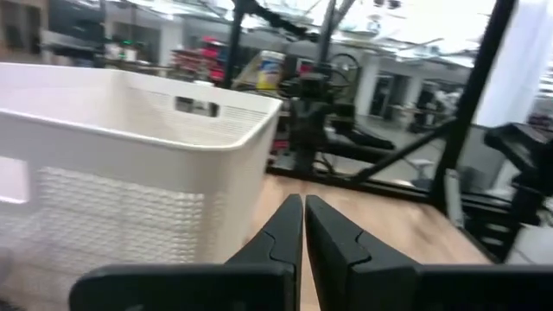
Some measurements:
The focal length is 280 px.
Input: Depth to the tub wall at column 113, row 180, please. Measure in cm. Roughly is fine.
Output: The camera is 14 cm from the tub wall at column 113, row 180.
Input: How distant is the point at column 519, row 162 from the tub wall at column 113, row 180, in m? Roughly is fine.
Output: Estimated: 1.07 m.
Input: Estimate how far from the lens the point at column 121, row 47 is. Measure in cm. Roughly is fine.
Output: I'd say 373 cm.
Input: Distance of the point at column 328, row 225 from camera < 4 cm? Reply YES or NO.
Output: NO
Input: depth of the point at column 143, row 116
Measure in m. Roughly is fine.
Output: Around 0.50 m.
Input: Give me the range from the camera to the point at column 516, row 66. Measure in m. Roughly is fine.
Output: The depth is 2.92 m.
